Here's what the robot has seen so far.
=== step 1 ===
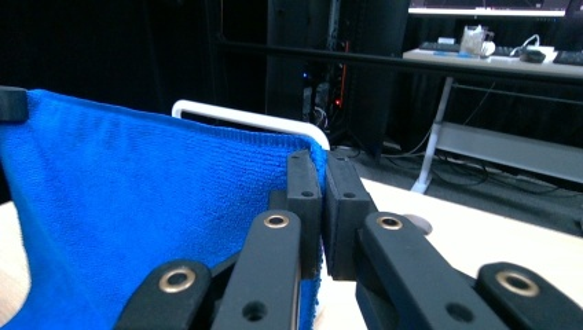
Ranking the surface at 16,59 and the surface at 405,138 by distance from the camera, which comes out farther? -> The surface at 405,138
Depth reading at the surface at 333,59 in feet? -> About 3.5 ft
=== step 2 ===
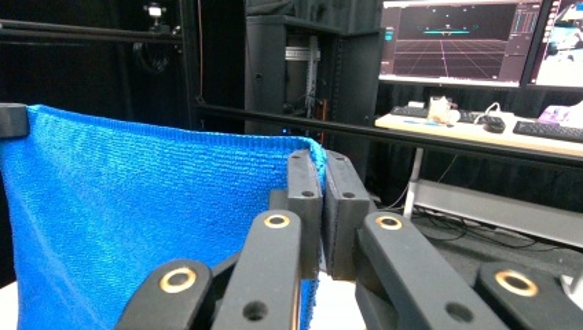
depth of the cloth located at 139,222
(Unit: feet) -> About 0.6 ft
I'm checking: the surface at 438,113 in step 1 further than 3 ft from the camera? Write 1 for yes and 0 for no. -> 1
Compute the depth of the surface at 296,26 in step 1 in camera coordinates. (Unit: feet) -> About 4.9 ft
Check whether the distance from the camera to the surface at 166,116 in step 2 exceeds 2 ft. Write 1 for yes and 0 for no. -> 1
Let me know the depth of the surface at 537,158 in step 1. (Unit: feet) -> About 4.4 ft
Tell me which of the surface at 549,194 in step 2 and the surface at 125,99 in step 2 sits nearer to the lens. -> The surface at 125,99 in step 2
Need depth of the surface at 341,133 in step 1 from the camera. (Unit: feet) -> About 6.9 ft
